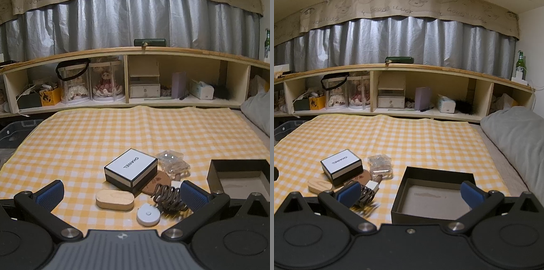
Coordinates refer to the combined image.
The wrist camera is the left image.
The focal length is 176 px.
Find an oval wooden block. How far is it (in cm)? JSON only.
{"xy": [114, 200], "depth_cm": 39.4}
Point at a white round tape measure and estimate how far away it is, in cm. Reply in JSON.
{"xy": [148, 215], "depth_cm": 36.0}
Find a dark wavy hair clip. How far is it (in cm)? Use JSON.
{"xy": [169, 198], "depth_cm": 36.8}
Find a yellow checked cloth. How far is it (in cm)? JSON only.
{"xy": [98, 133], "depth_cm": 68.9}
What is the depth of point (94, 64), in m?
0.873
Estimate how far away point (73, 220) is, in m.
0.362
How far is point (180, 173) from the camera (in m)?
0.485
